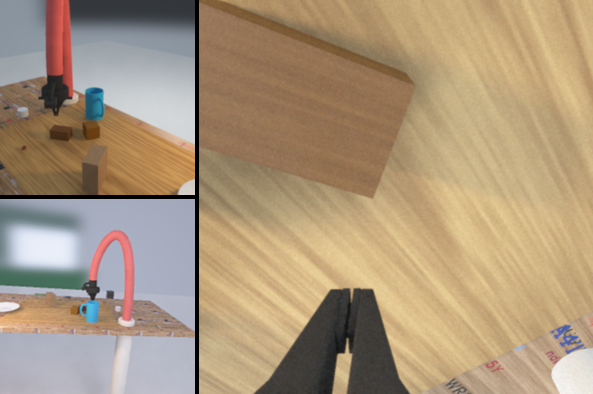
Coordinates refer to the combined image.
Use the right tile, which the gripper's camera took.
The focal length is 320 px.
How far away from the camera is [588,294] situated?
17.1cm

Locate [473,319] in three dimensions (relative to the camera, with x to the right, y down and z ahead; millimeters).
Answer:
(42, 66, 174)

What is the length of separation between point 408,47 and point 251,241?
0.338 feet

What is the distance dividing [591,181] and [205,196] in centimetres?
16.1

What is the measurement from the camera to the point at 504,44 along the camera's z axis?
0.113 metres

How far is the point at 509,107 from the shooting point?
123 mm

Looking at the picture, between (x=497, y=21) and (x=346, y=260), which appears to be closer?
(x=497, y=21)

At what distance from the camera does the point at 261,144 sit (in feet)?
0.302

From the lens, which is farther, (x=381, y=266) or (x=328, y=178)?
(x=381, y=266)

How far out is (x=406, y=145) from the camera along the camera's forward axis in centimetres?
12.7

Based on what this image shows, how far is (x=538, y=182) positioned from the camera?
0.454 feet

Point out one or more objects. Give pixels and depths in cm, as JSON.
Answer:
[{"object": "block", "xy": [279, 96], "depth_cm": 8.6}, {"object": "cylinder", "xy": [591, 374], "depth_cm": 18.0}]

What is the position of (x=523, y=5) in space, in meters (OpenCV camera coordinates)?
(0.042, -0.063, 0.108)

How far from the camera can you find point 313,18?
4.16 inches

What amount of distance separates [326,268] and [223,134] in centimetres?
8.2

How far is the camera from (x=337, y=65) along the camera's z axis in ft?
0.275

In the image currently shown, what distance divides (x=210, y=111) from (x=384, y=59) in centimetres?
5.8
